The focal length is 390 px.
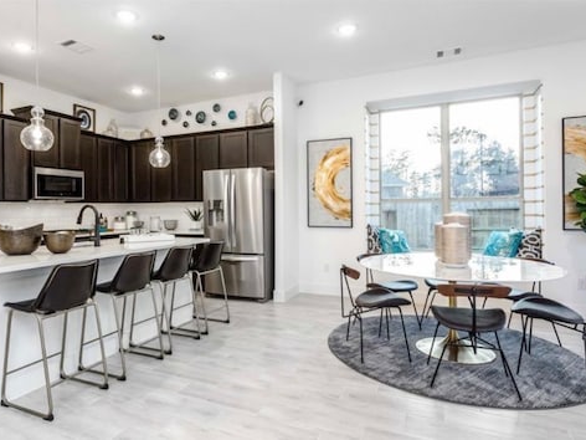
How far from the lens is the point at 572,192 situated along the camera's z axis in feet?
13.8

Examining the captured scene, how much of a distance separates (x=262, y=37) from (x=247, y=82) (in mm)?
1409

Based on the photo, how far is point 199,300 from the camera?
530 centimetres

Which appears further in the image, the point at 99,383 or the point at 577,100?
the point at 577,100

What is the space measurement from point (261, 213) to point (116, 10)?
2766mm

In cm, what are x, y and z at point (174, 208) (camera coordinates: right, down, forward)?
(-202, -20, 648)

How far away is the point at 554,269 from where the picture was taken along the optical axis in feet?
10.0

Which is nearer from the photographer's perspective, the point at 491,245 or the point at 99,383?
the point at 99,383

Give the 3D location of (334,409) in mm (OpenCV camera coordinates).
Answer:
(244, 1140, 2390)

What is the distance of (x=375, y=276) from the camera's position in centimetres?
529

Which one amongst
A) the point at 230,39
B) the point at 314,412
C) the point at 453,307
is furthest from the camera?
the point at 230,39

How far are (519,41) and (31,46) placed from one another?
17.1ft

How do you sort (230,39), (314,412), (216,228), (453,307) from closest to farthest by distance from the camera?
(314,412) → (453,307) → (230,39) → (216,228)

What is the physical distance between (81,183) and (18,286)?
3232 mm

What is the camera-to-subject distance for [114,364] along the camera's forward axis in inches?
117

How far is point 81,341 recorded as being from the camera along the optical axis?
2.81 m

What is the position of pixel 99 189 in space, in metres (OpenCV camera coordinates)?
(-2.95, -0.46, 5.75)

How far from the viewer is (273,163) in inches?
214

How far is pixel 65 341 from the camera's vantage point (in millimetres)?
2678

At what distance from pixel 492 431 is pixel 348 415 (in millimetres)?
754

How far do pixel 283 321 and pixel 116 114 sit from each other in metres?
4.72

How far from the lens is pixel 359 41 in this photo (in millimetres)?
4253

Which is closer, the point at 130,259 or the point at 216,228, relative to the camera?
the point at 130,259
